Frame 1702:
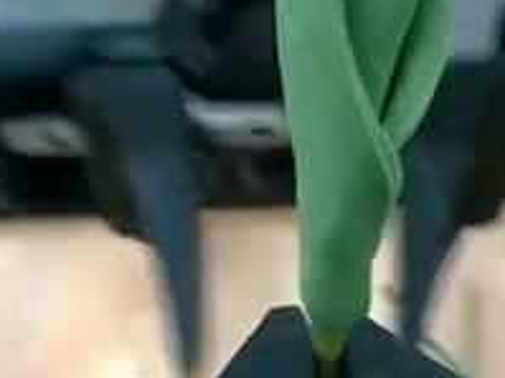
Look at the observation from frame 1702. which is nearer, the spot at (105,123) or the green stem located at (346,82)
The green stem located at (346,82)

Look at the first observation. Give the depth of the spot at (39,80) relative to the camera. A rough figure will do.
About 225 mm

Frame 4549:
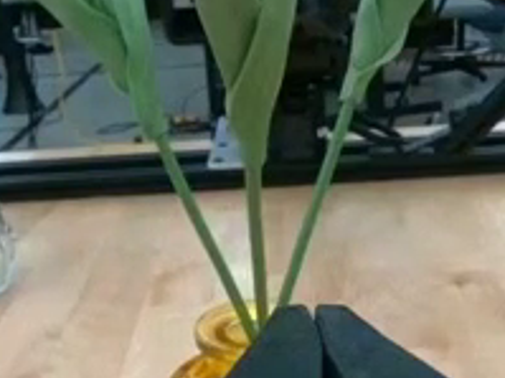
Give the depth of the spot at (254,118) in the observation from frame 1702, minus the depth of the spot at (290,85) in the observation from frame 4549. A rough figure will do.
-513 mm

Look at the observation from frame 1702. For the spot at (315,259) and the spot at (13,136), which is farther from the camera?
The spot at (13,136)

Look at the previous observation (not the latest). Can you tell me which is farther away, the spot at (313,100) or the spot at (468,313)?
The spot at (468,313)

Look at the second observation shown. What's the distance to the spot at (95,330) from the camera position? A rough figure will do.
About 518 mm

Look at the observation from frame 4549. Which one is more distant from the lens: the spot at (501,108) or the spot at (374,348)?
The spot at (501,108)

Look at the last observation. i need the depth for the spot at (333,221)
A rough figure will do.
About 669 mm

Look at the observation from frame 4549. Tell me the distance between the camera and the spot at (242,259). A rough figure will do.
About 609 mm

